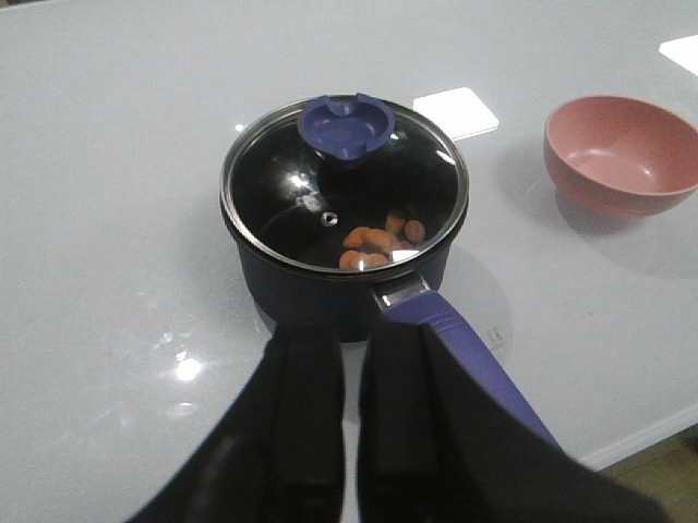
Is the point at (348,464) nearer to the point the photo was taken from than the point at (541,195)?
1) No
2) Yes
=> 2
Q: distance between the point at (129,74) and the point at (129,271)?
1) 110.0 cm
2) 45.1 cm
3) 28.9 cm
4) 70.4 cm
=> 3
From the point at (512,173), how far is the point at (348,464)?
1) 30.9 cm
2) 21.9 cm
3) 61.8 cm
4) 43.7 cm
=> 1
distance camera the point at (245,498)
1) 21.5 cm
2) 9.9 cm
3) 6.7 cm
4) 14.6 cm
=> 3
Nearer to camera: the point at (129,271), or the point at (37,71)?
1) the point at (129,271)
2) the point at (37,71)
=> 1
Do you think the point at (129,74) or the point at (512,173) is closer to the camera?
1) the point at (512,173)
2) the point at (129,74)
=> 1
